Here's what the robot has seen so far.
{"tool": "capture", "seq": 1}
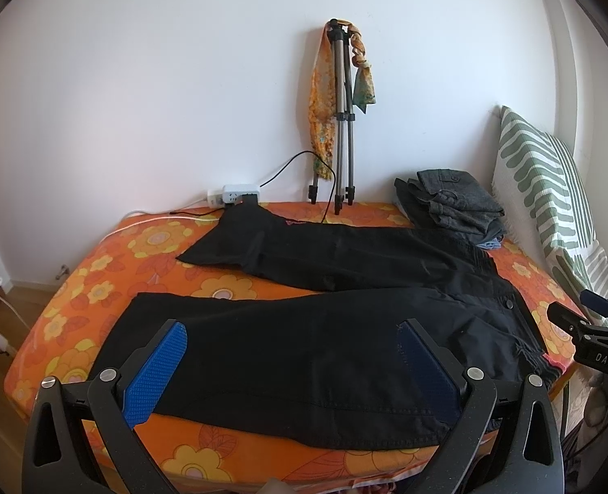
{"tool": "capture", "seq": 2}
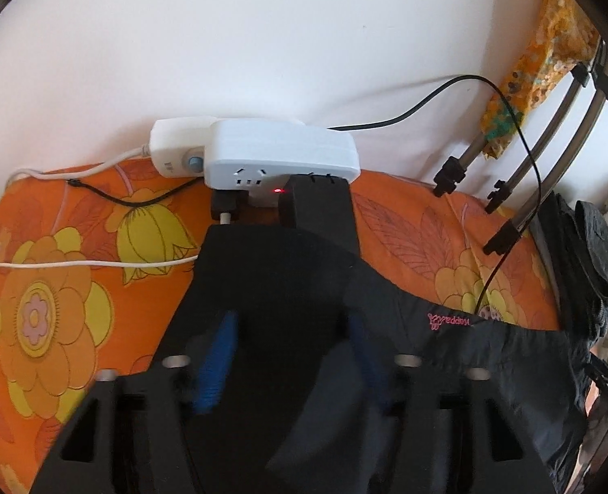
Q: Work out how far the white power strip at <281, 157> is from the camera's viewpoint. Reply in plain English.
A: That's 13.0 cm.
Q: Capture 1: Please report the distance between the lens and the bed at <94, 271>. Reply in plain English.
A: 39.8 cm from the camera.
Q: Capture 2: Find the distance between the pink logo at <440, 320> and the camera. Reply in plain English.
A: The depth is 15.9 cm.
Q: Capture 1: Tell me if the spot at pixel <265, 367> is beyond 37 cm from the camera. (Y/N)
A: N.
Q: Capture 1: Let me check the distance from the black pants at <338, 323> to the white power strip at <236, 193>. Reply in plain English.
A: Somewhere around 41.7 cm.
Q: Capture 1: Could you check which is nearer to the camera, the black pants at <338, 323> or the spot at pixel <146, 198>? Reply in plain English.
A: The black pants at <338, 323>.
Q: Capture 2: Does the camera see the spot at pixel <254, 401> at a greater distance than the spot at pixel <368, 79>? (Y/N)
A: N.
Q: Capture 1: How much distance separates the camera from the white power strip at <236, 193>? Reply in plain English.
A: 58.2 cm or so.
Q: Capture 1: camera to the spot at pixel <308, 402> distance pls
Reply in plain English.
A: I'd say 21.4 cm.
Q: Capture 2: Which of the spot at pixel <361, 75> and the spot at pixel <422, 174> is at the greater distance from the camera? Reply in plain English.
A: Farther: the spot at pixel <422, 174>
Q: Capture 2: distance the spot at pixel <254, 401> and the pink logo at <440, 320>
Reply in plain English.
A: Somewhere around 13.8 cm.
